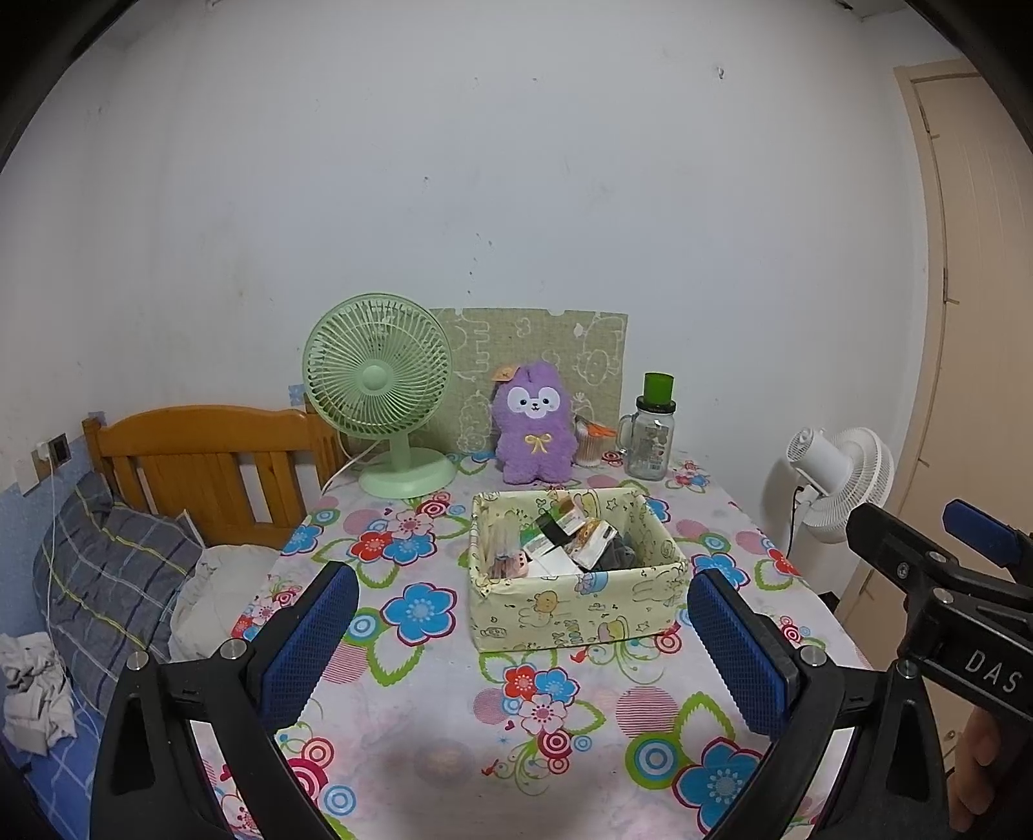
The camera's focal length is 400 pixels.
Prompt: If this photo were flipped vertically, top to bottom, would the white fan at (848, 468) be on the left or right side of the purple plush?
Response: Right

Prompt: Which direction, right or left in the image, do you nudge the purple plush to move it farther from the white fan at (848, 468)?
Response: Left

